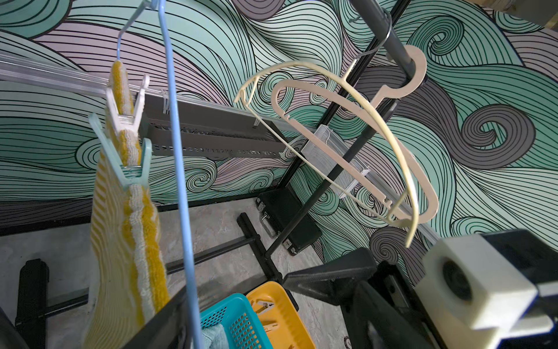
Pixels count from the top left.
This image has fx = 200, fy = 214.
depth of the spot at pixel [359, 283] Depth: 8.9 centimeters.
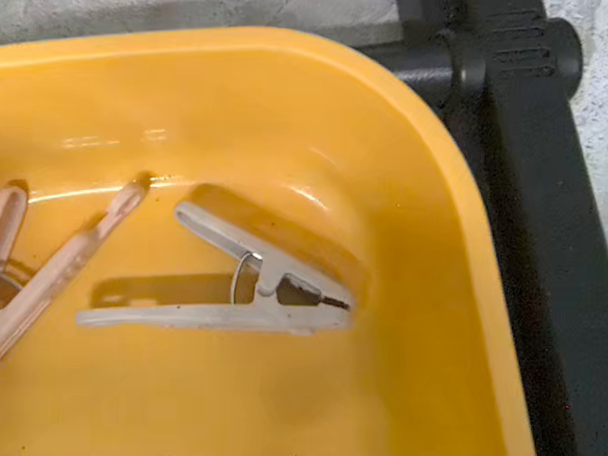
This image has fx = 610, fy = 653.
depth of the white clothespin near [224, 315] Depth: 17.9 centimeters.
